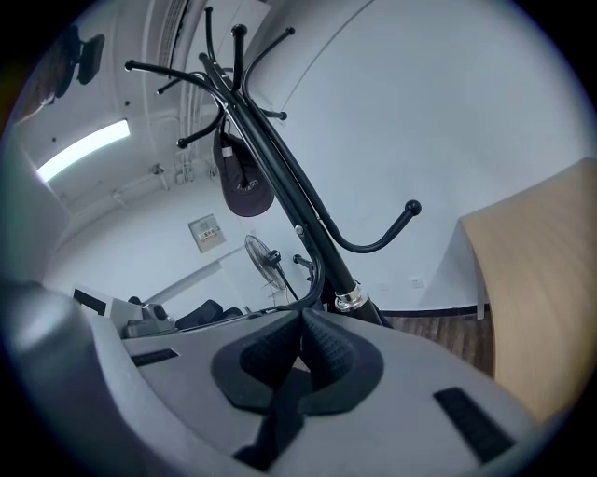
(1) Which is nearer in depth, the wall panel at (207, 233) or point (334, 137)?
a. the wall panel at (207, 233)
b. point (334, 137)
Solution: b
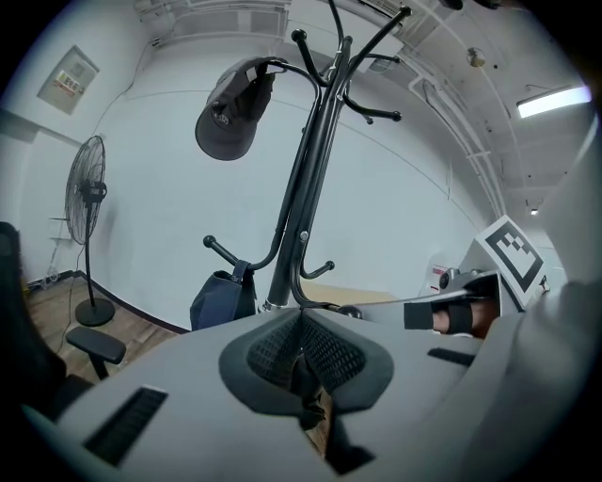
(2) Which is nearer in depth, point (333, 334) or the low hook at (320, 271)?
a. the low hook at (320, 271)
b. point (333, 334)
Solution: b
